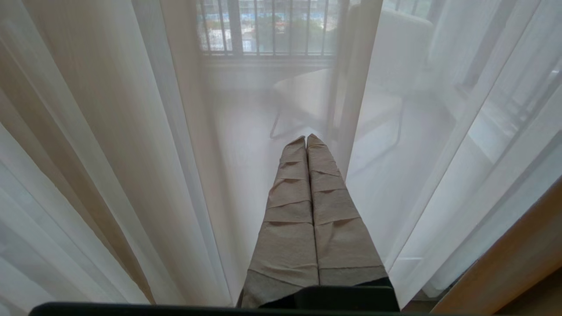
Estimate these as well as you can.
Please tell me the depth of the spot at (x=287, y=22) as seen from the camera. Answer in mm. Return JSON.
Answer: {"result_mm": 363}
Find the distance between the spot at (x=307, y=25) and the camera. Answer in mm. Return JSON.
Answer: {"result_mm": 364}
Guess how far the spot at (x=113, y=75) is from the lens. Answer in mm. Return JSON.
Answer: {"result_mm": 369}
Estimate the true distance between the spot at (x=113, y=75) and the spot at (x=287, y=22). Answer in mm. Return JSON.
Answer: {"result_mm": 238}
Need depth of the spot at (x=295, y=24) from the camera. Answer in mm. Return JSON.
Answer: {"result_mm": 363}
